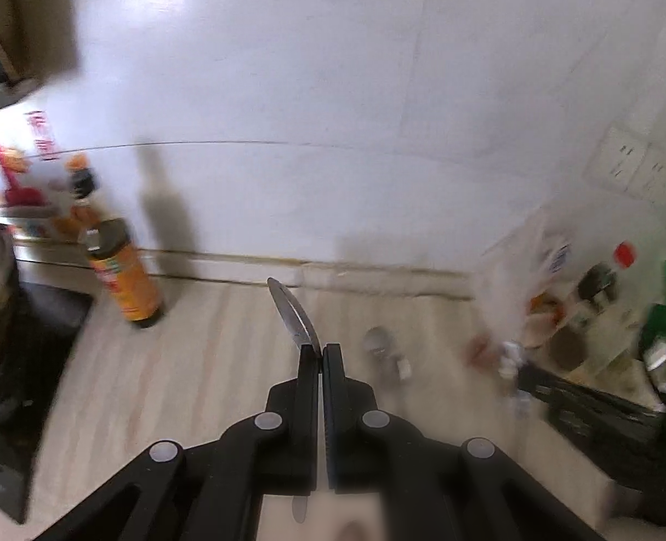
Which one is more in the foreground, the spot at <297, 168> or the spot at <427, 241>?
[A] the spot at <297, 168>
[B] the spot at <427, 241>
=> [A] the spot at <297, 168>
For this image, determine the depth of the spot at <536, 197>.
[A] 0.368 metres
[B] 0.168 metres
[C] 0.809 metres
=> [A] 0.368 metres
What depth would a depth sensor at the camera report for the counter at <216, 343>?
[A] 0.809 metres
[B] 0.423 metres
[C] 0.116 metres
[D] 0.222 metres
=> [B] 0.423 metres
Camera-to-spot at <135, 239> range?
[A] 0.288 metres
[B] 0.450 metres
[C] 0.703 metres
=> [B] 0.450 metres
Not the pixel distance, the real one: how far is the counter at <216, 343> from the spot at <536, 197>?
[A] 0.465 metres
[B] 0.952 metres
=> [A] 0.465 metres
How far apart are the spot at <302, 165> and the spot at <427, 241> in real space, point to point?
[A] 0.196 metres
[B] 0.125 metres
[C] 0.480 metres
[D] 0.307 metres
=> [A] 0.196 metres
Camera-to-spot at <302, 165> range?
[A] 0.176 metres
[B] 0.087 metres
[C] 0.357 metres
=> [C] 0.357 metres
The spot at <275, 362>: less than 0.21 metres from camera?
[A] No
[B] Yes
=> [A] No
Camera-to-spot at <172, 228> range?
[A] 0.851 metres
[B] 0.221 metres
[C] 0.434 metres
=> [C] 0.434 metres
